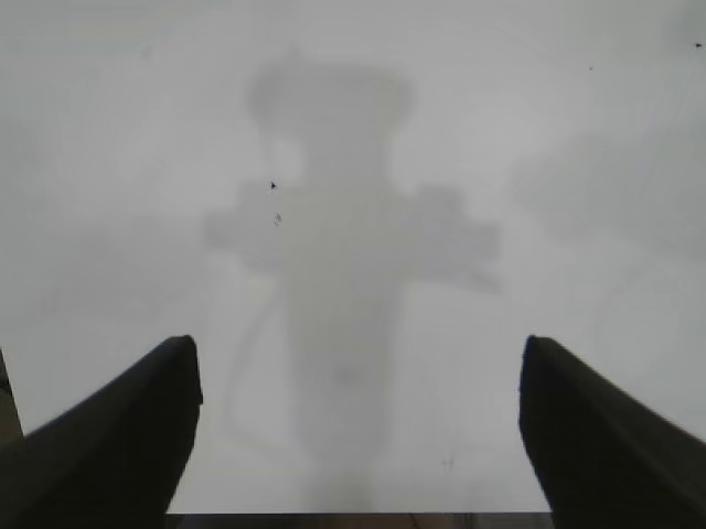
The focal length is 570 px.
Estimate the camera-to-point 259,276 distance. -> Around 35.6cm.
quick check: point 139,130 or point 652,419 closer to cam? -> Point 652,419 is the nearer one.
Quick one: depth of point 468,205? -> The depth is 33.0cm.
